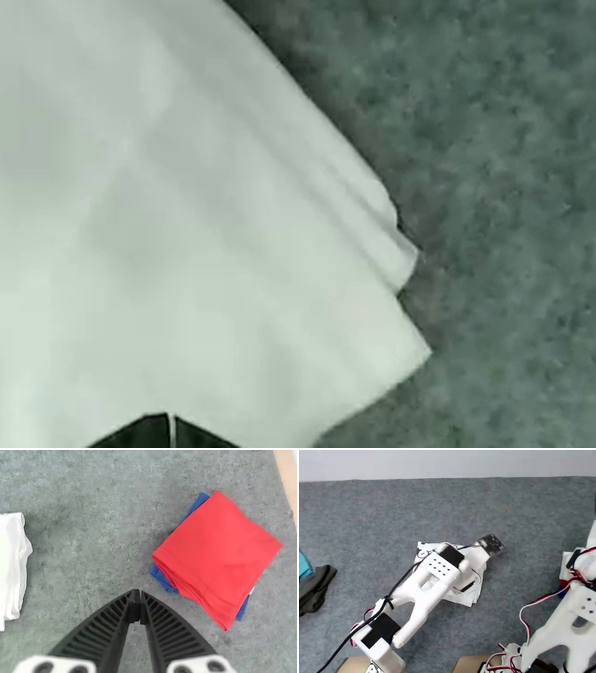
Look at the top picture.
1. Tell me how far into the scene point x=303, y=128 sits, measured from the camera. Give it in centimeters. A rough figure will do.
It's about 16 cm away.
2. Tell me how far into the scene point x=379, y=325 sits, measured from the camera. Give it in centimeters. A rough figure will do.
It's about 17 cm away.
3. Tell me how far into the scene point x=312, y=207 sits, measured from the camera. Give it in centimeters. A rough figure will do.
It's about 16 cm away.
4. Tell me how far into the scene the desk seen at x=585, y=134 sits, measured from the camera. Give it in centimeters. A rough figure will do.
It's about 17 cm away.
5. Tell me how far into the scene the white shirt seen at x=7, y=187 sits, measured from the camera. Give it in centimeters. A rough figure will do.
It's about 16 cm away.
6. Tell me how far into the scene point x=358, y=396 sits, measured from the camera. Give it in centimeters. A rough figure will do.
It's about 17 cm away.
